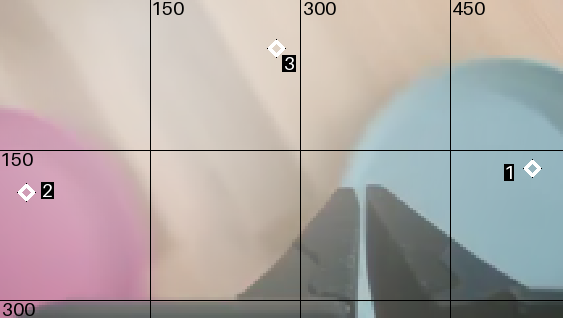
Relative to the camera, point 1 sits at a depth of 24 cm.
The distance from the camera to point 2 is 29 cm.
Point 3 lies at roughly 26 cm from the camera.
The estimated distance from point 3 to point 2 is 18 cm.
